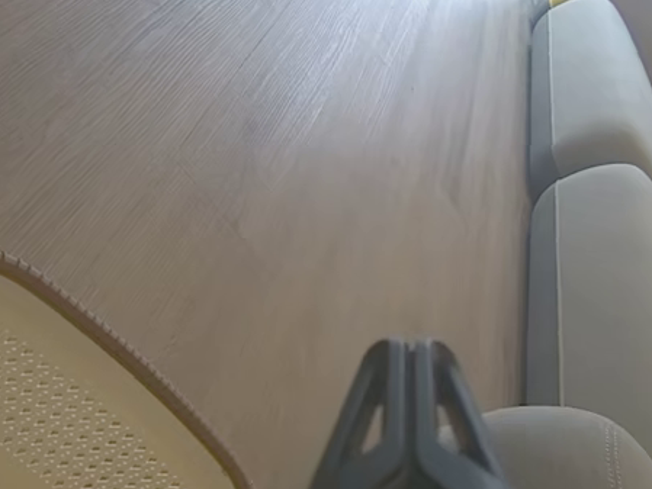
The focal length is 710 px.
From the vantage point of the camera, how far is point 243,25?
1.043 m

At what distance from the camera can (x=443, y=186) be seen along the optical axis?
146.0 cm

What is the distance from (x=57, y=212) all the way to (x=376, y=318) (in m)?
0.525

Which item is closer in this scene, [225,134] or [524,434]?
[524,434]

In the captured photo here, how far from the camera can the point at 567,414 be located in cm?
74.1

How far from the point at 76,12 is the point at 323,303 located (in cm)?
44.3

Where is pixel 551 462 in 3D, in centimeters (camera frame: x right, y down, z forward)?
(22.1, 21.6, 67.7)

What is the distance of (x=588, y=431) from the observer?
0.697m

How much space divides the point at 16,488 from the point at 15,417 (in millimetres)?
59

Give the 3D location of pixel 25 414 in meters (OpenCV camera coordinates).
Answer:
(-0.199, 0.114, 0.504)

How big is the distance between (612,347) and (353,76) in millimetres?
695

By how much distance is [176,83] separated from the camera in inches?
34.49

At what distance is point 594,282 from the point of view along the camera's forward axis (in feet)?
4.769

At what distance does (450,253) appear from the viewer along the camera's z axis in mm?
1382

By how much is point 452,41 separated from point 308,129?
91.0cm

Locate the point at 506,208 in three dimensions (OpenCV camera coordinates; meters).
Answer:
(0.449, -0.091, 1.755)

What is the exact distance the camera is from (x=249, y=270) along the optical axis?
86.1cm

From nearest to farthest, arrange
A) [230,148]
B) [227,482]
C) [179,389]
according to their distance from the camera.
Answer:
[227,482]
[179,389]
[230,148]

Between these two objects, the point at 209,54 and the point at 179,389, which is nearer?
the point at 179,389

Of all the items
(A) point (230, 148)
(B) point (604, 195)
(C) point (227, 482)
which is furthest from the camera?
(B) point (604, 195)

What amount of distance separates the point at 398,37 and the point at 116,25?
838 mm

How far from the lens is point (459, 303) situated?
4.384ft
